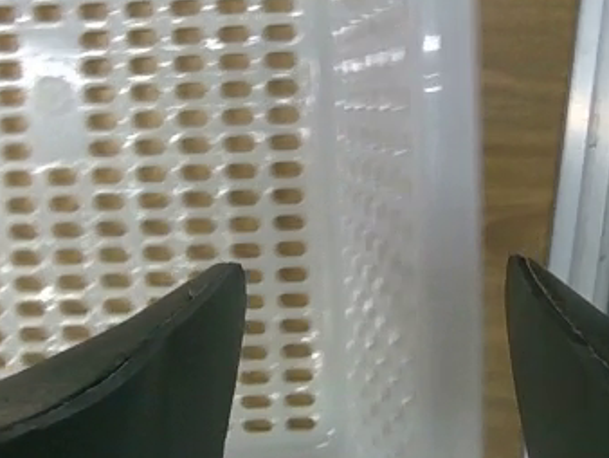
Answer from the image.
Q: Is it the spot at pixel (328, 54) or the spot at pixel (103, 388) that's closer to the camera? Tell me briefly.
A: the spot at pixel (103, 388)
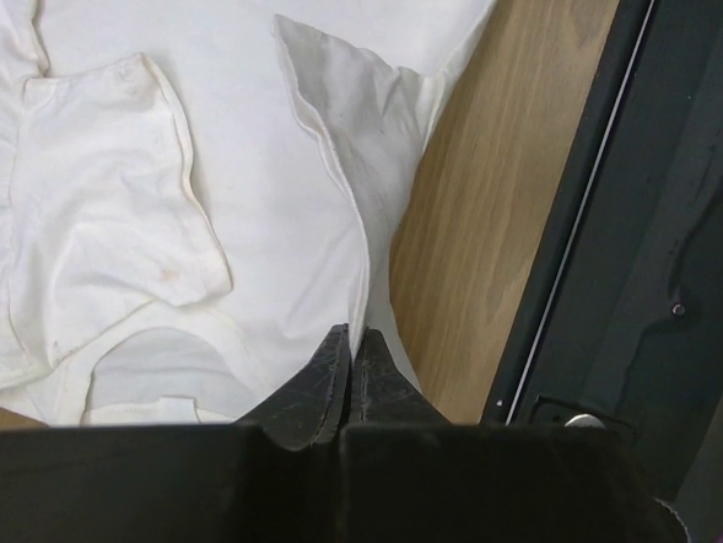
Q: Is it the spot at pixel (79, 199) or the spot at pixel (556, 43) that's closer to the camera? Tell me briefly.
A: the spot at pixel (556, 43)
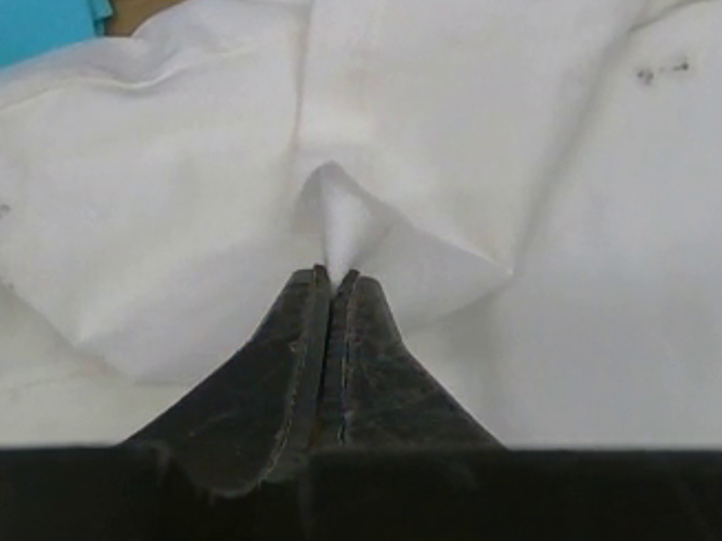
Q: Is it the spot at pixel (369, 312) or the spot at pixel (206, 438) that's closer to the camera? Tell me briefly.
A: the spot at pixel (206, 438)
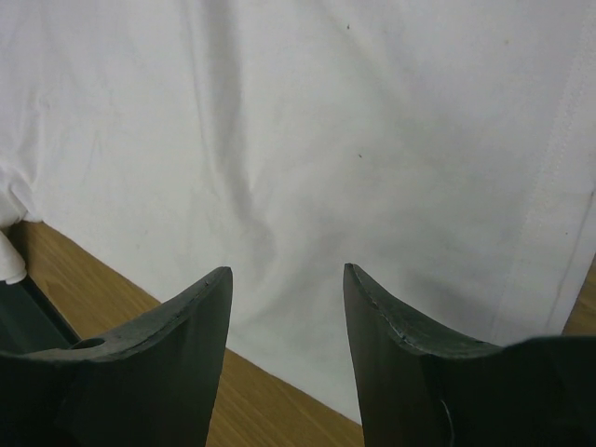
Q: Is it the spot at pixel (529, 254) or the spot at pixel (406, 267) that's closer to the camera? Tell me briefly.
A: the spot at pixel (529, 254)
